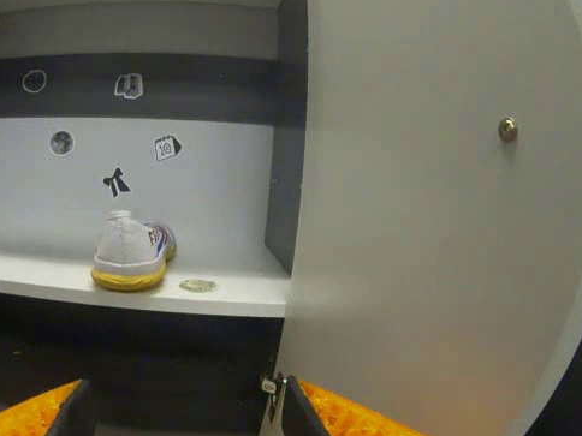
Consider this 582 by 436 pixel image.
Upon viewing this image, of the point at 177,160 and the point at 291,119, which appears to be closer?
the point at 291,119

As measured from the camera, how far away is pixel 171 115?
54.8cm

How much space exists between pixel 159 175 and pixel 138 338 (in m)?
0.293

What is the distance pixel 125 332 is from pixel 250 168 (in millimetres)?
352

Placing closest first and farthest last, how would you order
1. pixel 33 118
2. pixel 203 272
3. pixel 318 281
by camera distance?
pixel 318 281 < pixel 203 272 < pixel 33 118

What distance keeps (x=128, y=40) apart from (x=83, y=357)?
0.561 meters

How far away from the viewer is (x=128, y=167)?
544 millimetres

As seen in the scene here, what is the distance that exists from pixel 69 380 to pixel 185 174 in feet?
1.241

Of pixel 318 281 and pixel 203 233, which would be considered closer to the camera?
pixel 318 281

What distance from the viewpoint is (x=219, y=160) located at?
22.69 inches

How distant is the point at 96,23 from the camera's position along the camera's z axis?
19.45 inches

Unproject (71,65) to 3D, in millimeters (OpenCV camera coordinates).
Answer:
(-331, -284, 495)

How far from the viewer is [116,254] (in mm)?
305

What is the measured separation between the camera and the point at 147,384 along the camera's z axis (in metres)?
0.424

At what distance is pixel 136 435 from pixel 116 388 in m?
0.102

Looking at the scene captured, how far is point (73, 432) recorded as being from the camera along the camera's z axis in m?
0.096

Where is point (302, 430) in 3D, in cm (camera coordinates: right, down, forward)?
(0.9, 8.3, 11.6)

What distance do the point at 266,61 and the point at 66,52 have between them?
0.325m

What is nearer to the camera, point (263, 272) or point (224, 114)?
point (263, 272)

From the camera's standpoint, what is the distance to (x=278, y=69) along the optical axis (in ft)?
1.850

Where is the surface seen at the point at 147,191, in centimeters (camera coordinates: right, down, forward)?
(-21.7, -4.7, 55.6)

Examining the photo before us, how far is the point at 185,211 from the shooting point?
57.6 centimetres

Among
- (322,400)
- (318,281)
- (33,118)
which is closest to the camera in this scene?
(322,400)
